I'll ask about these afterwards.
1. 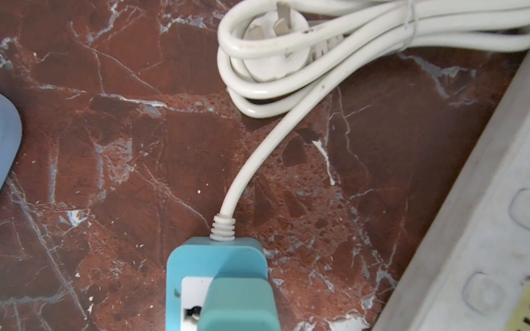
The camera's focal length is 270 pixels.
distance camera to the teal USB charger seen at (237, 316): 0.076 m
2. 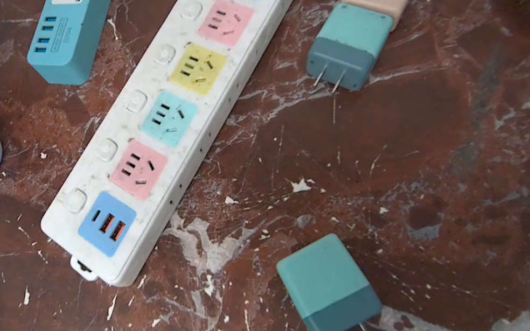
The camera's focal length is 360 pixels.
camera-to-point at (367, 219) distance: 0.266 m
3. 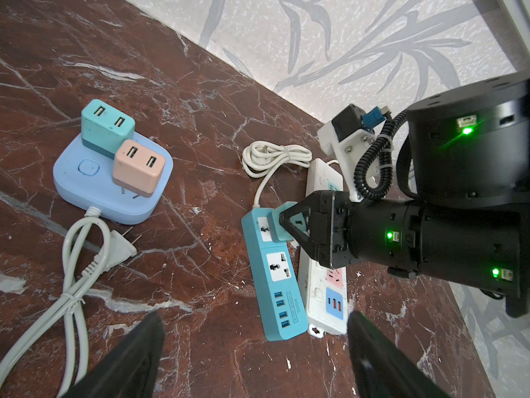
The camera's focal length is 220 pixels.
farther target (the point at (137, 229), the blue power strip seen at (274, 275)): the blue power strip seen at (274, 275)
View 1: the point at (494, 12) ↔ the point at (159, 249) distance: 0.209 m
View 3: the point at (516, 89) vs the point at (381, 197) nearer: the point at (516, 89)
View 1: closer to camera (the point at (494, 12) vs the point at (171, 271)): the point at (171, 271)
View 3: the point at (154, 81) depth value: 0.358 m
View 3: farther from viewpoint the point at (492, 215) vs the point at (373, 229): the point at (373, 229)
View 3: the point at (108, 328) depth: 0.199 m
